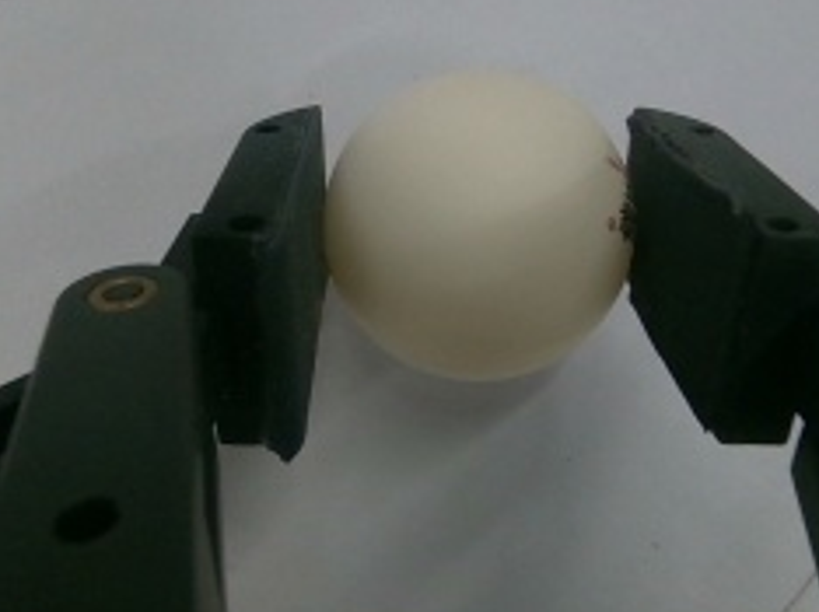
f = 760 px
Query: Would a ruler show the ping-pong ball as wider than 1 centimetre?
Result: yes
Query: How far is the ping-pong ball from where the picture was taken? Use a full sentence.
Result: The ping-pong ball appears at a camera distance of 7.9 centimetres.
